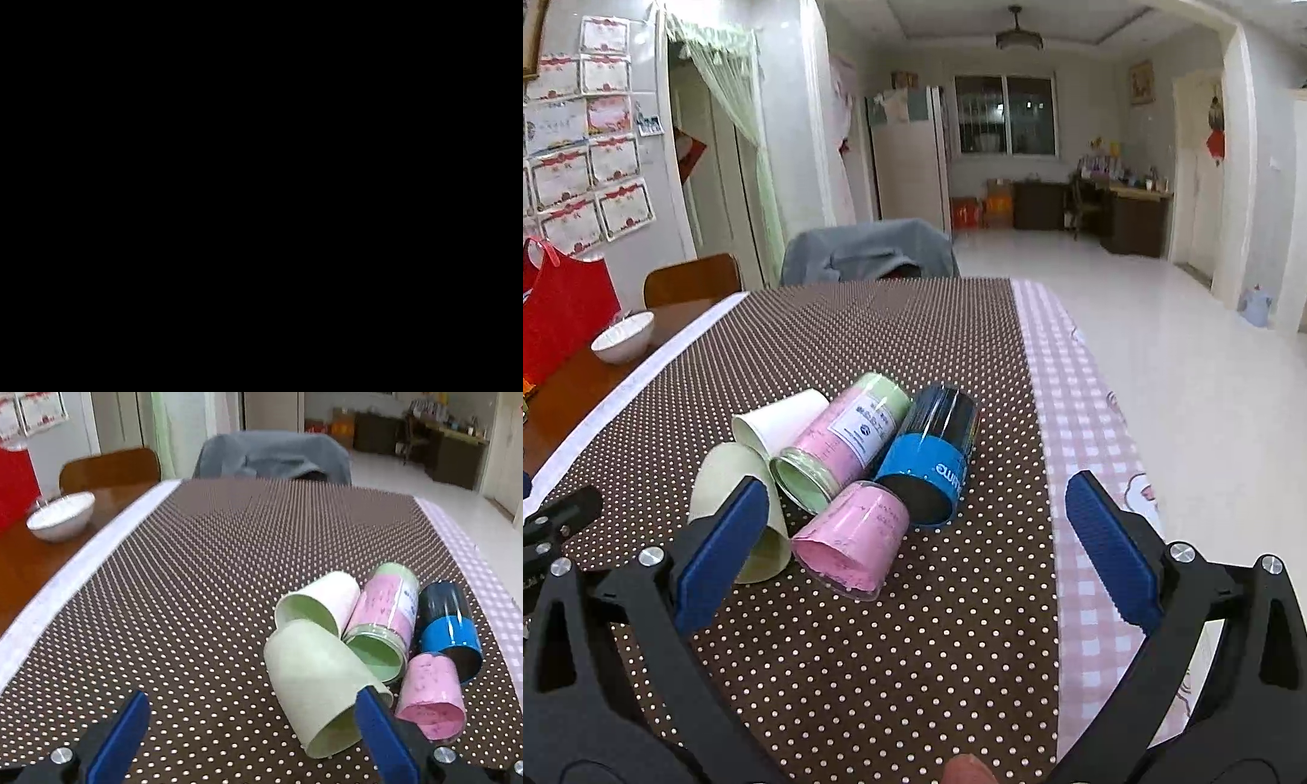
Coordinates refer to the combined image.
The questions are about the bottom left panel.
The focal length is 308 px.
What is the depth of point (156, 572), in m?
0.443
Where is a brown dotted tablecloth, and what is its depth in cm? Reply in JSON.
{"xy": [198, 596], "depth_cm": 39.6}
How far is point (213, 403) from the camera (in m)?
1.928
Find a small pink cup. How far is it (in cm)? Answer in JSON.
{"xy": [431, 697], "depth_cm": 19.9}
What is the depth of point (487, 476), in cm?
275.2
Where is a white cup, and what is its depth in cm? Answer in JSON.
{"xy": [324, 602], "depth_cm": 27.9}
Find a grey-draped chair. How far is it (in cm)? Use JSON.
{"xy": [273, 457], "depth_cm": 91.0}
